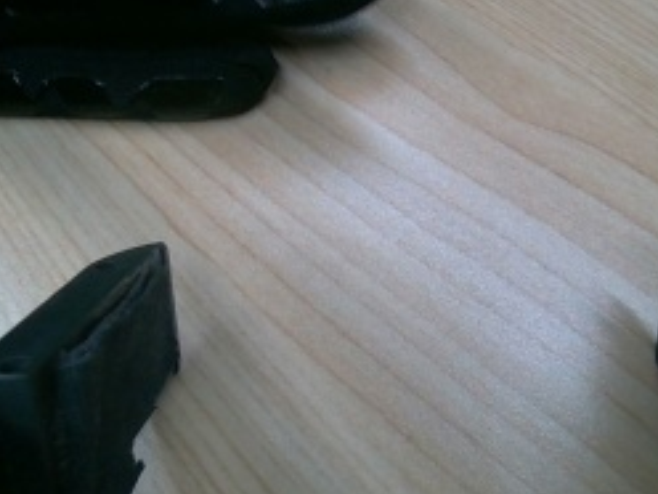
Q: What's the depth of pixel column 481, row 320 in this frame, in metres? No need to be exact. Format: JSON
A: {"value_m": 0.10}
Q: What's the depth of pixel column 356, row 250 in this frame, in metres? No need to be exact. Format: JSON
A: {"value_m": 0.11}
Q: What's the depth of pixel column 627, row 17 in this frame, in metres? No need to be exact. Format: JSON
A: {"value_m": 0.13}
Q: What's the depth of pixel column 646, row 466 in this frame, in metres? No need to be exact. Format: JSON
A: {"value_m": 0.09}
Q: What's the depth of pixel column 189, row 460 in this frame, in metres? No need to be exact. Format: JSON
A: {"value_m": 0.10}
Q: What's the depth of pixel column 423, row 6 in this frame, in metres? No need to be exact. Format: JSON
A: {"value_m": 0.14}
